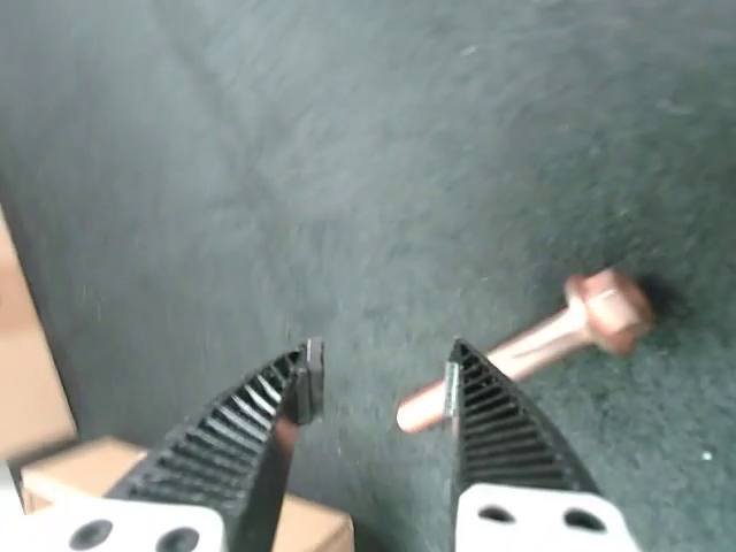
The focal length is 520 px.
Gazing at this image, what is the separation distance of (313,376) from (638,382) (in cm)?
8.4

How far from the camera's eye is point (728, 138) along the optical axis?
0.385ft

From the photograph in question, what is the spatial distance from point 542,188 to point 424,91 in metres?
0.05

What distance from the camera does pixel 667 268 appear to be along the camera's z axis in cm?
12.9

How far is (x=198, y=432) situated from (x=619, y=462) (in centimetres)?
11.3

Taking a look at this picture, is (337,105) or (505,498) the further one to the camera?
(337,105)

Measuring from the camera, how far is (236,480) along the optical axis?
0.08 meters

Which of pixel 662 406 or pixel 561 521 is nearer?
pixel 561 521

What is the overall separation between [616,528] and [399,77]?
0.13m

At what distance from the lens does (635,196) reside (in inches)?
5.12

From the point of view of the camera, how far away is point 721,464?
12.7 centimetres

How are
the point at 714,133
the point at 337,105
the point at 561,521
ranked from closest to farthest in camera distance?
the point at 561,521 → the point at 714,133 → the point at 337,105

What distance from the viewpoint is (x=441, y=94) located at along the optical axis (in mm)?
155

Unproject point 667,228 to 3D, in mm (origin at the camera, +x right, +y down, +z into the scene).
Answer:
(75, -9, 127)

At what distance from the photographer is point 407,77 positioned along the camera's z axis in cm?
16.0

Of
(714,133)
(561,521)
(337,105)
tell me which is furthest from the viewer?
(337,105)

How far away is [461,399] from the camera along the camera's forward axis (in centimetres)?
10.7

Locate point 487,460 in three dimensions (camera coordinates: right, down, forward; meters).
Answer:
(0.021, 0.032, 0.086)

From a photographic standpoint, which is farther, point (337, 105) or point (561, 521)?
point (337, 105)

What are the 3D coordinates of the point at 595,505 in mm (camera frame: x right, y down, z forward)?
(34, 34, 75)

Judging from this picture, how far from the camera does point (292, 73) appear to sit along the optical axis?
0.612 ft

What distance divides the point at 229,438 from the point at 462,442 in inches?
1.61

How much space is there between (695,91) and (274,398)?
0.12 m
